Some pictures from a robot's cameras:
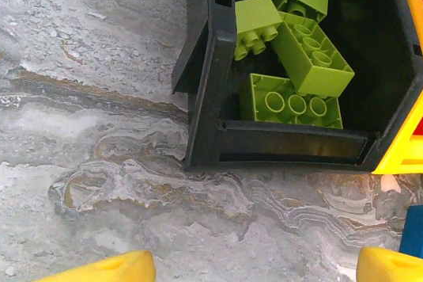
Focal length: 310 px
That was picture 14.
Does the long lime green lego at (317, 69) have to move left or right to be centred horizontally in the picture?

Left

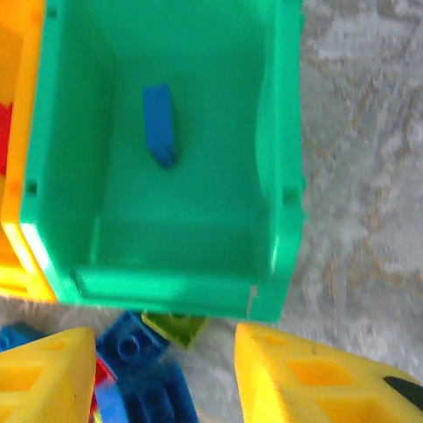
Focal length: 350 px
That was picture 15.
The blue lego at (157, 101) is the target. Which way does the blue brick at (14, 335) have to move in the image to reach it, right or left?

Right

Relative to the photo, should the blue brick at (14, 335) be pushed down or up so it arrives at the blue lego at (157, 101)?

Up

